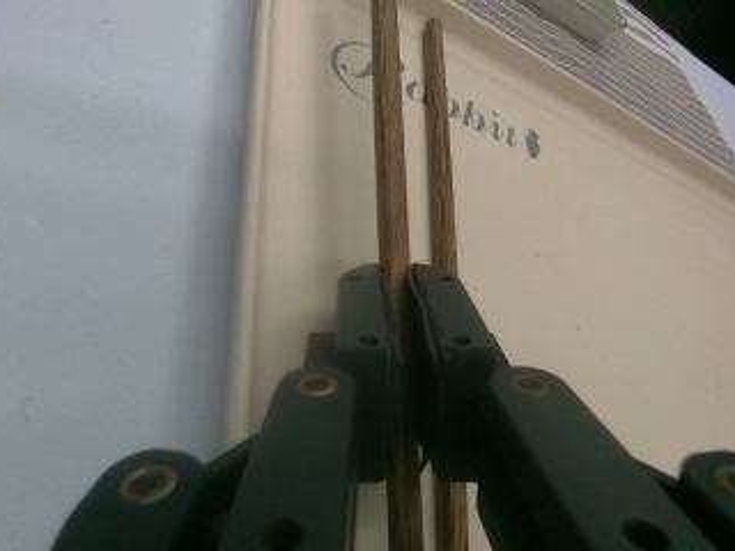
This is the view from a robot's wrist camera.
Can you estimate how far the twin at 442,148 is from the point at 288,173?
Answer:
About 2.4 inches.
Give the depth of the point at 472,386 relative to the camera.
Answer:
About 3.0 inches.
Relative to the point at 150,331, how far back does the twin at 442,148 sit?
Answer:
About 2.9 inches.
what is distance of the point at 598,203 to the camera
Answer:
About 8.9 inches.
